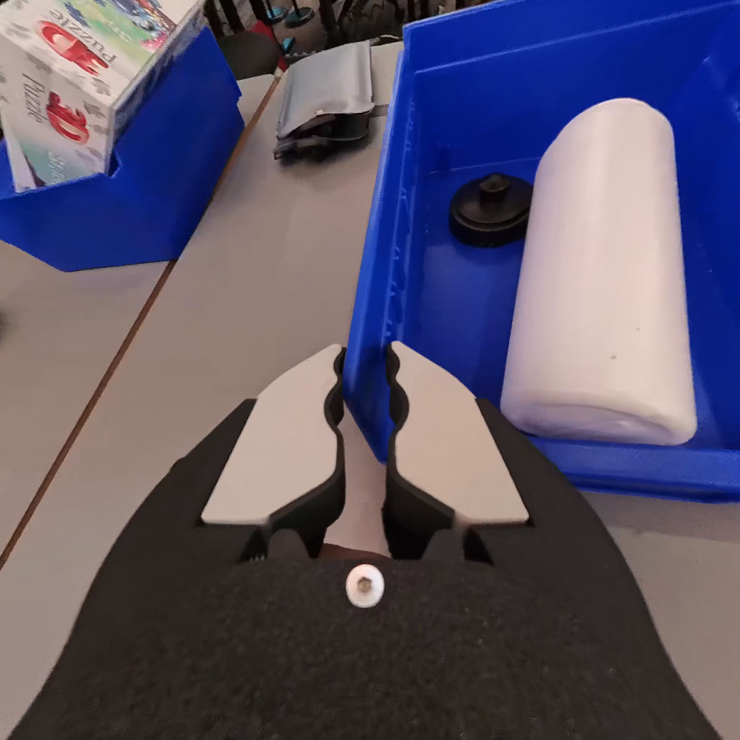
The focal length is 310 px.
The camera is separated from the spot at pixel (696, 252) by 20 centimeters.
The spot at pixel (432, 470) sits 7 centimeters from the camera.
Of the spot at pixel (566, 374) and the spot at pixel (536, 280), nearest the camera position is the spot at pixel (566, 374).
The spot at pixel (79, 569) is more remote from the camera than the spot at pixel (565, 188) by 3 centimeters.
Relative to the camera, the spot at pixel (313, 346) sits at a depth of 25 centimeters.
